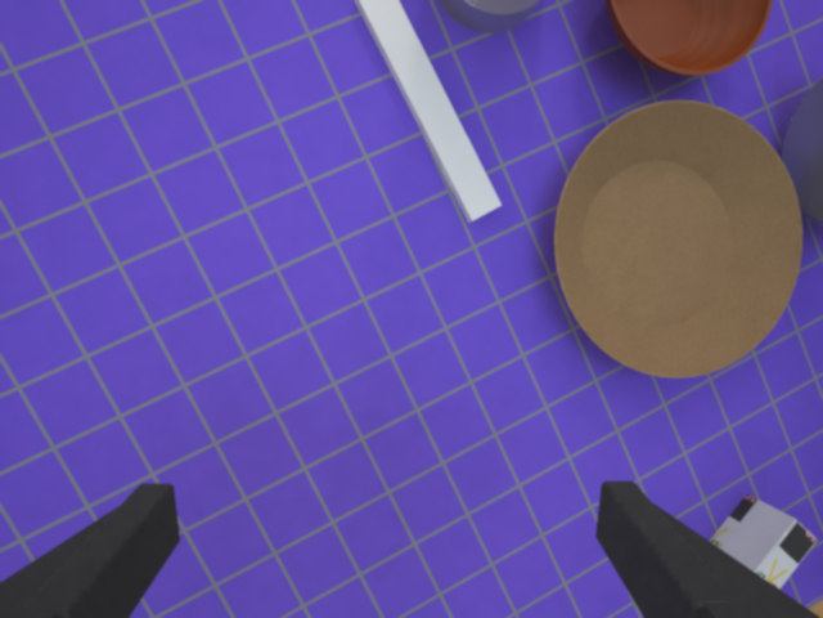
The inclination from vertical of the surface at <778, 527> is 1 deg.
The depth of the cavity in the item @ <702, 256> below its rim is 1.7 centimeters.
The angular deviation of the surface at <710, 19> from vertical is 45 deg.
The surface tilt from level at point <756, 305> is 39 deg.
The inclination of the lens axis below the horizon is 81 deg.
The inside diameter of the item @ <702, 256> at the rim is 12.9 centimeters.
